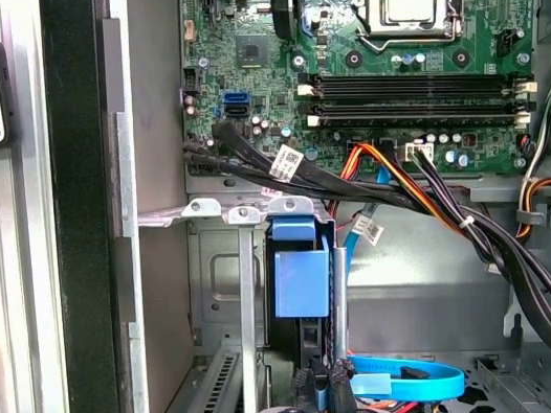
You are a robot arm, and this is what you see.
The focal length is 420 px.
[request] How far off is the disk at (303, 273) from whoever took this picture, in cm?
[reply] About 15.9 centimetres.
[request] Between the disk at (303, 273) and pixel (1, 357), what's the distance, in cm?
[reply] About 30.8 centimetres.
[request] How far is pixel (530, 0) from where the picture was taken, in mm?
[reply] It's 285 millimetres away.
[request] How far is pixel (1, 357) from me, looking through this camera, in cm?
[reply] Estimated at 33.7 centimetres.
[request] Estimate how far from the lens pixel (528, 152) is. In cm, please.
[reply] Somewhere near 28.5 centimetres.
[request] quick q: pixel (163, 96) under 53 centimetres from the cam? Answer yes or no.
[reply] Yes
